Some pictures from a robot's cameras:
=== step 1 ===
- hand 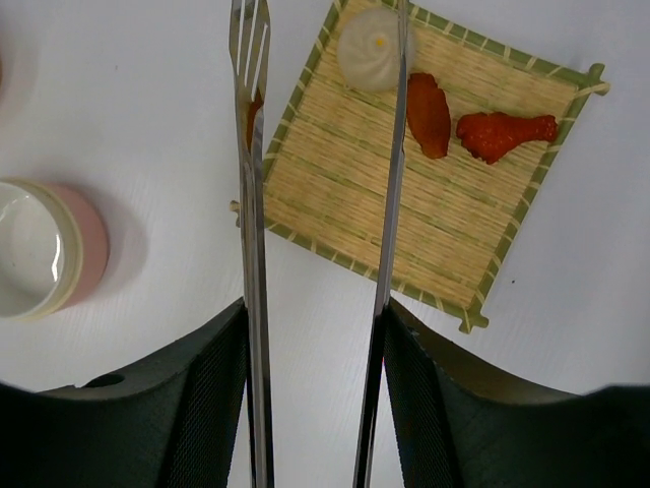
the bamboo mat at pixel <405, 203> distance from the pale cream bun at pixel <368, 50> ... 120 mm
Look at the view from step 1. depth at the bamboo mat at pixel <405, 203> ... 328 mm
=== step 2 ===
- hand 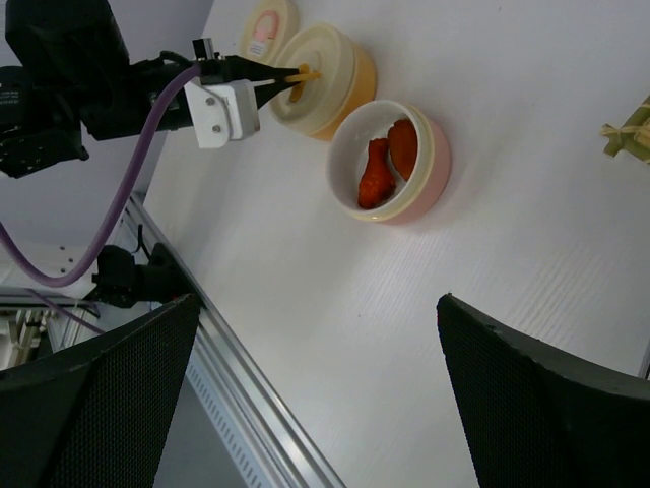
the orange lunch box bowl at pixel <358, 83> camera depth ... 421 mm
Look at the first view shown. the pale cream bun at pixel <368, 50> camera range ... 291 mm
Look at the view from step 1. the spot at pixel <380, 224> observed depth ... 329 mm
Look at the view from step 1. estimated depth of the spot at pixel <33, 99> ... 347 mm
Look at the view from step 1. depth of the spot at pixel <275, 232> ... 323 mm
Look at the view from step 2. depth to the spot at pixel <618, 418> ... 59 mm
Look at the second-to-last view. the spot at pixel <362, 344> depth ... 343 mm
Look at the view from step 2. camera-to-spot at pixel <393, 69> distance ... 433 mm
